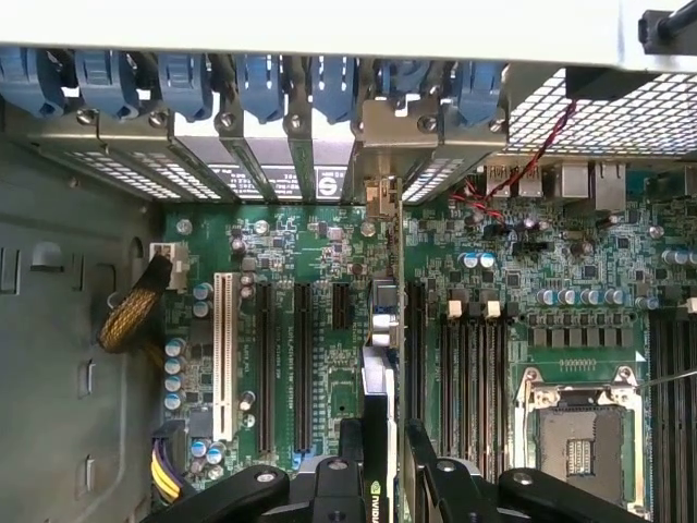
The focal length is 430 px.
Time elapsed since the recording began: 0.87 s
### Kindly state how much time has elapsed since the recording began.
0.87 s

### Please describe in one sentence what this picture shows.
The picture shows the inside of an open metal computer case with a green circuit board, expansion slots, blue clips along the rear edge, and black gripper jaws at the bottom holding a card upright.

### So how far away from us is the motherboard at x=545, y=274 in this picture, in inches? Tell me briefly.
9.6 in, roughly.

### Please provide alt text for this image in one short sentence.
A black gripper holds a card inside an open computer case.

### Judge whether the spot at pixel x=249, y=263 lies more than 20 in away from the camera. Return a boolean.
false

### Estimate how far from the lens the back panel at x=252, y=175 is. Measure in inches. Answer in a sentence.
That's 7.0 in.

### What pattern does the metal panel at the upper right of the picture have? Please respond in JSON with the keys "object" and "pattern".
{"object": "metal panel at the upper right", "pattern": "grid of ventilation holes"}

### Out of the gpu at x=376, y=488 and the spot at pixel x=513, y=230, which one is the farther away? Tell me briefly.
Probably the spot at pixel x=513, y=230.

